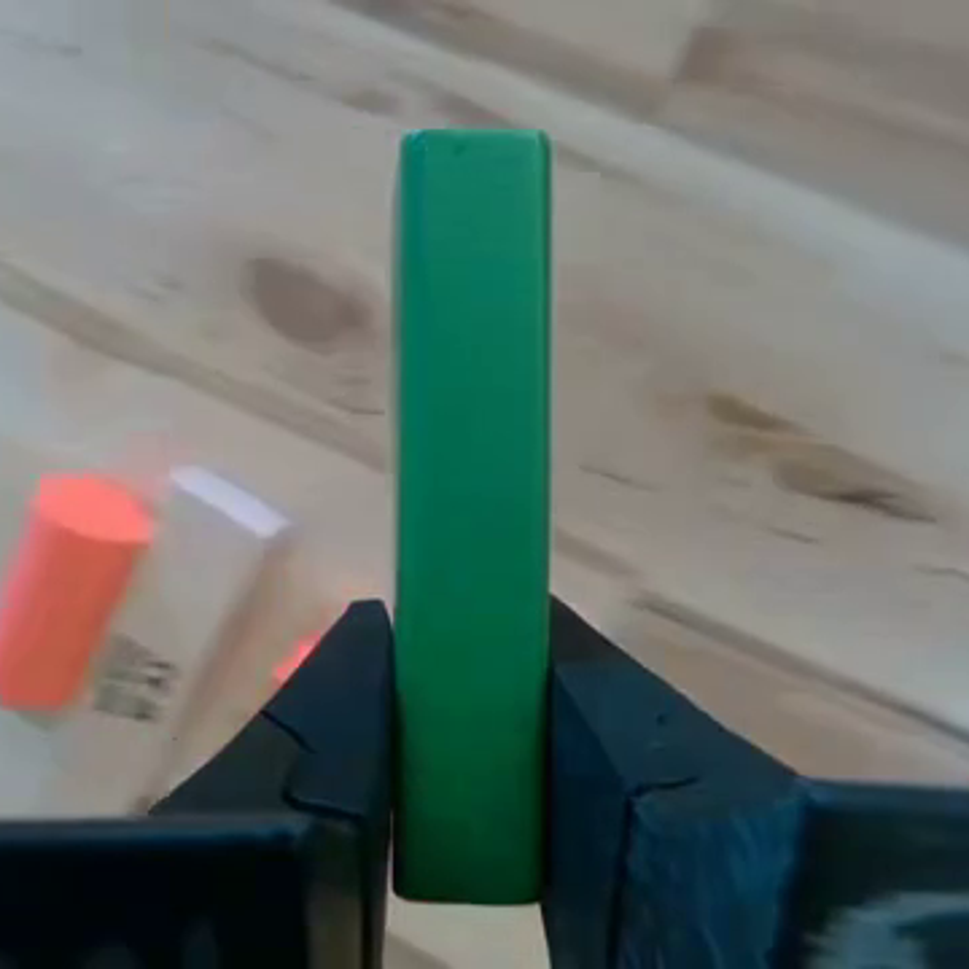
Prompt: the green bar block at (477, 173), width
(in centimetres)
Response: 1.4 cm.

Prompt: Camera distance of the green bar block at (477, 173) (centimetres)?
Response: 8.3 cm.

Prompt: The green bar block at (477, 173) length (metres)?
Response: 0.073 m.

